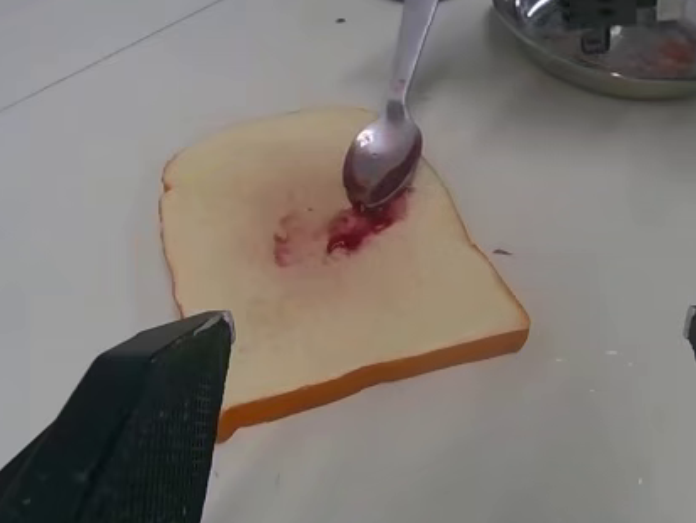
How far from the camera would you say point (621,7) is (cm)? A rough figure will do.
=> 23 centimetres
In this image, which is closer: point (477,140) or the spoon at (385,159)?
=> the spoon at (385,159)
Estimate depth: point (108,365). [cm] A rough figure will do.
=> 8 centimetres
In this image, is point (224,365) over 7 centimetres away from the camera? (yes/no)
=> yes
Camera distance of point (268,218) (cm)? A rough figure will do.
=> 24 centimetres
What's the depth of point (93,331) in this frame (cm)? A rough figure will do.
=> 22 centimetres
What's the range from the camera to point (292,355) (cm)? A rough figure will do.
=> 20 centimetres
